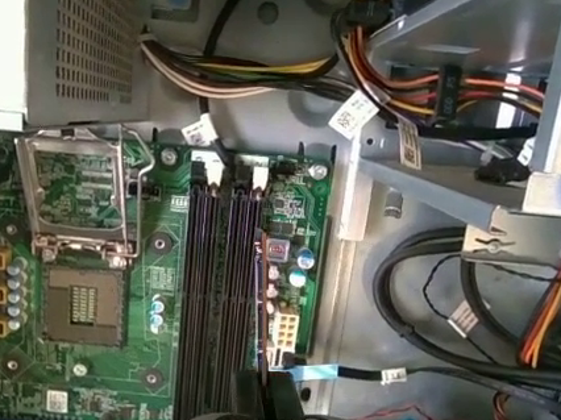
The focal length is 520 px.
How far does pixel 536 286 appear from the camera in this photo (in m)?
0.286

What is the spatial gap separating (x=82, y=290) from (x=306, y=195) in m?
0.123

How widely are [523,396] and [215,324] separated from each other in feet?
0.494

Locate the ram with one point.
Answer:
(262,306)

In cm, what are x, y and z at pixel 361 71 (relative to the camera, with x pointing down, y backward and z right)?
(-5.4, -21.4, 3.1)

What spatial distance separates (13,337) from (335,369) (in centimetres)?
16.8

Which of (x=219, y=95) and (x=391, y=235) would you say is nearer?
(x=219, y=95)

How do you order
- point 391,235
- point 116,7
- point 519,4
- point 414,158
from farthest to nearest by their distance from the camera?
1. point 391,235
2. point 414,158
3. point 116,7
4. point 519,4

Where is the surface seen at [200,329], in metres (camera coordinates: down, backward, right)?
(0.061, -0.260, -0.041)

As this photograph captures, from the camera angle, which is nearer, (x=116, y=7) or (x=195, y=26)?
(x=116, y=7)

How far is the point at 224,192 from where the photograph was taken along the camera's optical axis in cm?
24.7

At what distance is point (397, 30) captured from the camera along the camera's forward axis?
176 millimetres

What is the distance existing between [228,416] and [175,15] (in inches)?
7.52

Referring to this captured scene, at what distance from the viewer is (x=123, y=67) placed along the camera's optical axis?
0.639 ft

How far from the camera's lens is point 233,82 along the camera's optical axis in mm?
246

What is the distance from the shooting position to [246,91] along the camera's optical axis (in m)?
0.248

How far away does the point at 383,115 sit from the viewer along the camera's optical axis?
23.7 centimetres

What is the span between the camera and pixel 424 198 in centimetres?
16.8
